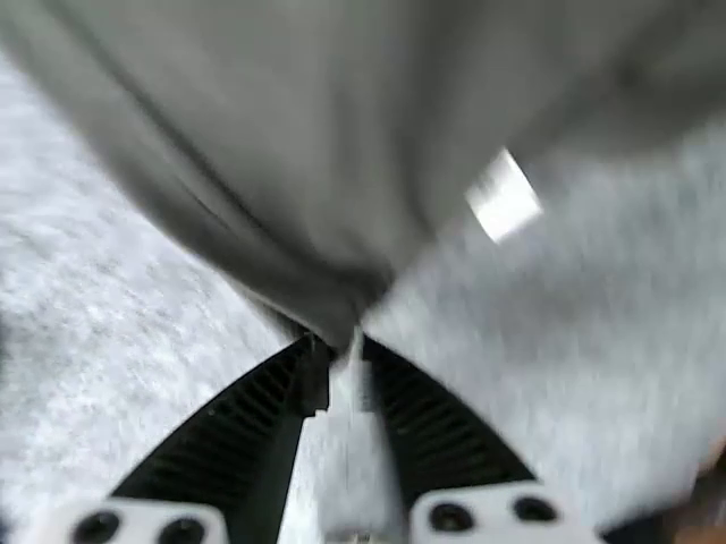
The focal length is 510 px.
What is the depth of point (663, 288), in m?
0.176
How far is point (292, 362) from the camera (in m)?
0.121
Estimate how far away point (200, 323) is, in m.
0.187
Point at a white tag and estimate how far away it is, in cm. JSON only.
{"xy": [503, 195], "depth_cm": 16.0}
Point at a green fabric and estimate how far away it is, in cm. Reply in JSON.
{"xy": [319, 170], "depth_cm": 15.4}
